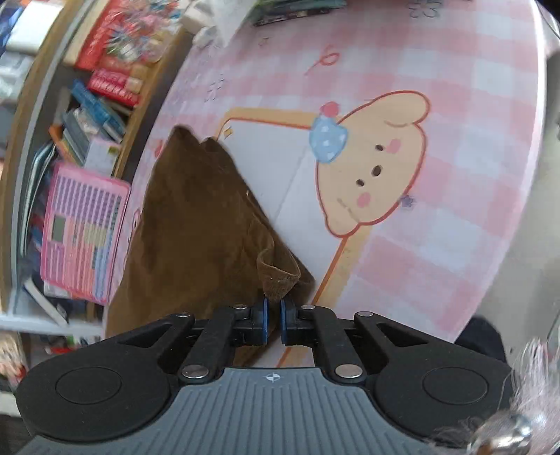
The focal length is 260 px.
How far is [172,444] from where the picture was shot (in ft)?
0.108

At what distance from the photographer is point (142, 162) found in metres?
0.483

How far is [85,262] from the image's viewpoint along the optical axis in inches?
20.12

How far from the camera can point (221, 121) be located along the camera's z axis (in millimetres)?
283

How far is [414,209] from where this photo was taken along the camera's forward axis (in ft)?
0.426

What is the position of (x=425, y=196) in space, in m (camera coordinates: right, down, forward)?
(0.086, -0.020, 0.126)

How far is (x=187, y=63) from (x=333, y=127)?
437 mm

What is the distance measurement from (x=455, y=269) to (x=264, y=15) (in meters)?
0.359

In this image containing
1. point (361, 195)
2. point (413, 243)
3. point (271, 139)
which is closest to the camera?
point (413, 243)

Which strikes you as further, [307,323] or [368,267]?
[368,267]

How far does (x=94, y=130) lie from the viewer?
0.479 m

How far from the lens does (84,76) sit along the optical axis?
1.370 feet

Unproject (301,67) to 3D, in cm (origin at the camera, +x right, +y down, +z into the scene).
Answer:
(2.8, -15.5, 20.7)

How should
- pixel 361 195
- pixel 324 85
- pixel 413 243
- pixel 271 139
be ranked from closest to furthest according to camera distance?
pixel 413 243 → pixel 361 195 → pixel 324 85 → pixel 271 139

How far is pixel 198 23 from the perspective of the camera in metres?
0.354

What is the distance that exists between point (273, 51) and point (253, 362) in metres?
0.310

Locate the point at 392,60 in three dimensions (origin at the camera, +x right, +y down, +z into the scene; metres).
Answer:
(0.089, -0.126, 0.144)

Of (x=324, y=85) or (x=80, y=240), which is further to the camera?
(x=80, y=240)

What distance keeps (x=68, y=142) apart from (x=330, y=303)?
2.125 ft

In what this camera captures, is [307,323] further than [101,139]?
No

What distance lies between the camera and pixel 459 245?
10.9cm

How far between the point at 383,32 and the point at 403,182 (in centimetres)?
13.5

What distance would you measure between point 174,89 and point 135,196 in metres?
0.231
